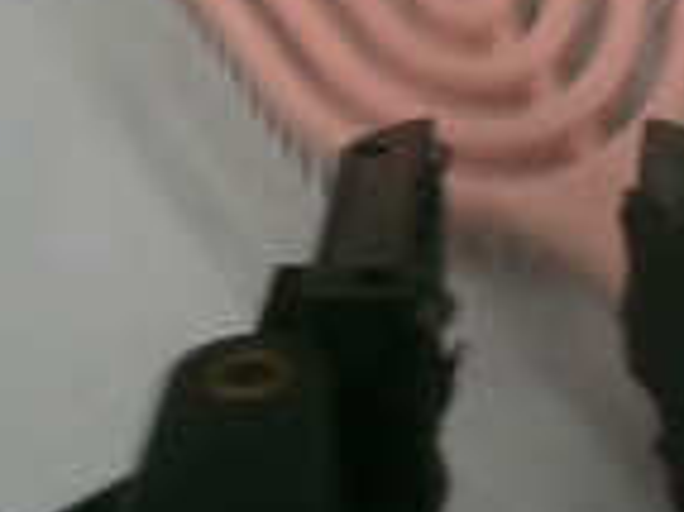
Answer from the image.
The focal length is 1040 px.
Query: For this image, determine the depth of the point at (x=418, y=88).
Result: 0.147 m
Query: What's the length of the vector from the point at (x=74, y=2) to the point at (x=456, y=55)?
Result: 0.081 m
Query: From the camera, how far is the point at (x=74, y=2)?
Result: 0.192 m
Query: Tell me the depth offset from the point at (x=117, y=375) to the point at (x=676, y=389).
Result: -0.076 m
